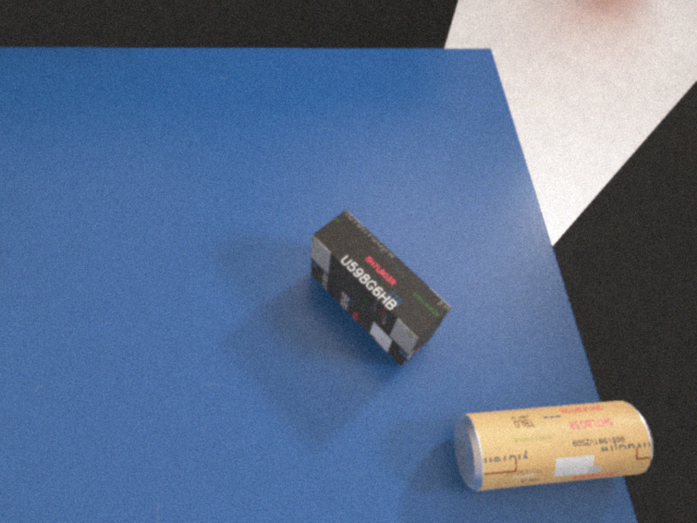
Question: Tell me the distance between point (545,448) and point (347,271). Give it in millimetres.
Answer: 188

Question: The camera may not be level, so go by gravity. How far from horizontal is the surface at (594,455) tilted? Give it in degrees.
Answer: 30

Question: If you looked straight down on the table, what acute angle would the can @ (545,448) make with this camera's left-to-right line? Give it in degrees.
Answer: 6

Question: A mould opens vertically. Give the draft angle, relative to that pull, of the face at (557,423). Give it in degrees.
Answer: 65

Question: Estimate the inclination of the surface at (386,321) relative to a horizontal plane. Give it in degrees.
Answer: 90

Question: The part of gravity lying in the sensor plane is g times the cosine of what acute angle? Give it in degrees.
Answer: 62

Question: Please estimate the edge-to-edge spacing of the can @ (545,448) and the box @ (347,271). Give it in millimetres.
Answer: 59

